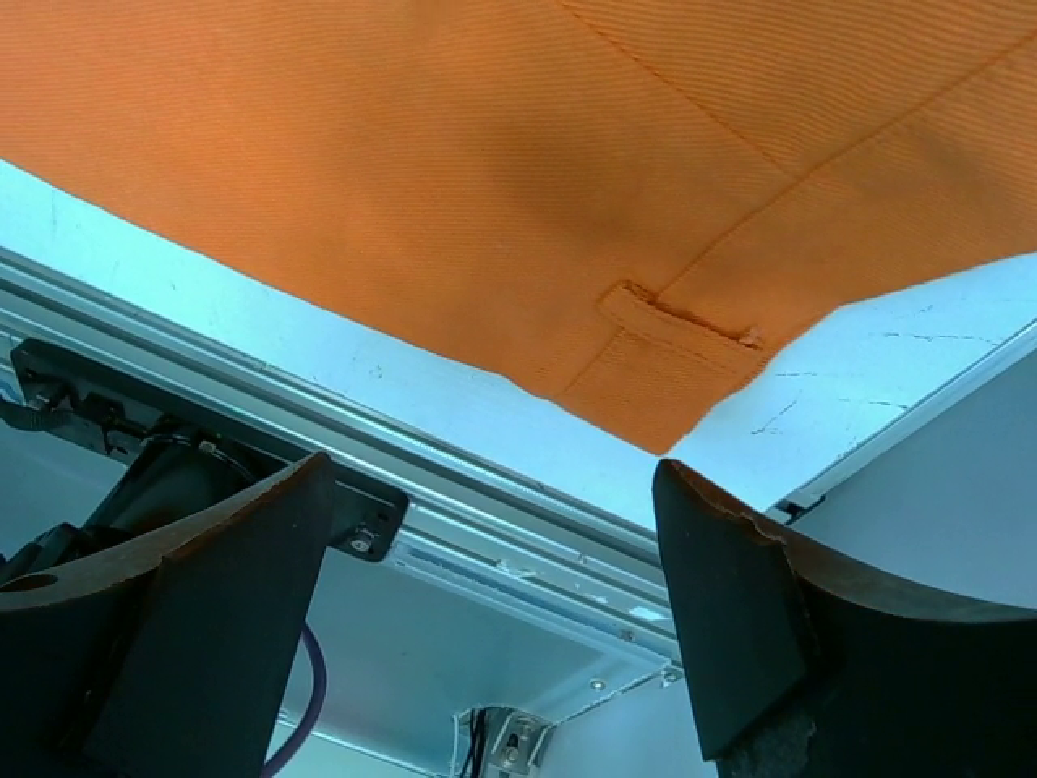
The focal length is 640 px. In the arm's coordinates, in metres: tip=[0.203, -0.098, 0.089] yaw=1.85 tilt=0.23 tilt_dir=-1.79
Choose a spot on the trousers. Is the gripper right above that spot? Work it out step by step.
Trousers: pixel (665, 365)
Spot straight below the gripper: (538, 317)
Gap right in the picture: about 0.040 m
Gap up in the picture: about -0.014 m
Picture right, in the arm's axes = (cos(yaw), sin(yaw)) = (cos(1.85), sin(1.85)) = (-0.276, 0.961)
Picture up, in the arm's axes = (-sin(yaw), cos(yaw)) = (-0.961, -0.276)
Move = gap right * picture right + gap up * picture up = 0.040 * (-0.276, 0.961) + (-0.014) * (-0.961, -0.276) = (0.002, 0.042) m
Target = tip + move = (0.203, -0.098) + (0.002, 0.042) = (0.205, -0.056) m
Length of the move = sqrt(0.002^2 + 0.042^2) = 0.042 m
Lined up (within 0.02 m)? 0.042 >= 0.02, so no
